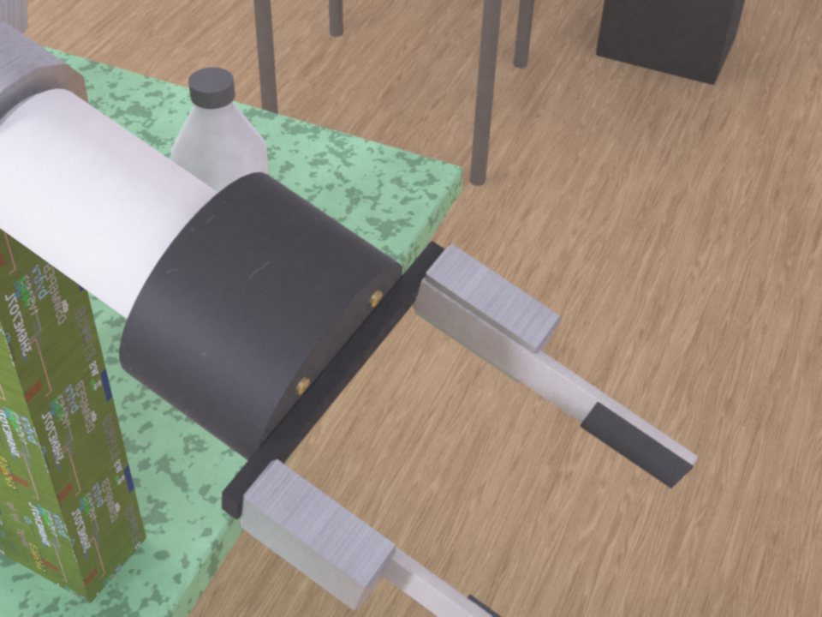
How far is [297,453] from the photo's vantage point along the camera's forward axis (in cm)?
161.2

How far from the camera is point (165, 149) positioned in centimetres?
104.0

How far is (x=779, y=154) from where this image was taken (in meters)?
2.120

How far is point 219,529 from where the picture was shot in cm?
76.0

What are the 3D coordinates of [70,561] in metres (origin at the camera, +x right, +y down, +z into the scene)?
(-0.201, 0.149, 0.690)

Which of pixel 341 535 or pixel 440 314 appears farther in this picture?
pixel 440 314

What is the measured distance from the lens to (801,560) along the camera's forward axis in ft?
4.958

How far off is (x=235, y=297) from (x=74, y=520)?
0.412 metres

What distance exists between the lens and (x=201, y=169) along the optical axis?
79.6 cm

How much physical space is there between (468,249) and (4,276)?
4.639 ft

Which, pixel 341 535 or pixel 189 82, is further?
pixel 189 82

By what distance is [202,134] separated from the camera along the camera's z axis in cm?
78.9

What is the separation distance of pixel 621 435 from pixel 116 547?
0.469 m

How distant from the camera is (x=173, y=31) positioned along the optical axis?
2.358 metres

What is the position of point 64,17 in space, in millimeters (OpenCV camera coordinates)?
(-707, -593, 2384)

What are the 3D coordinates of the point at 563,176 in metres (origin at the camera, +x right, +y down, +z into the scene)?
(0.269, -0.232, 2.058)

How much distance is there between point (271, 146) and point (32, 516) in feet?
1.531

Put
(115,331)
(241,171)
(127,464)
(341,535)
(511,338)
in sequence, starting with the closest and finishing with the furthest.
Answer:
1. (341,535)
2. (511,338)
3. (127,464)
4. (241,171)
5. (115,331)

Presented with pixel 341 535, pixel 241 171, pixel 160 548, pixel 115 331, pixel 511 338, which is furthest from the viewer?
pixel 115 331

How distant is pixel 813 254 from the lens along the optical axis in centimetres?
193.1

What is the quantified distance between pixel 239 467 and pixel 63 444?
185mm

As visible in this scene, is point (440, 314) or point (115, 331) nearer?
point (440, 314)

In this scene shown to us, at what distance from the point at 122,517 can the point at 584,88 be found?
5.613 ft
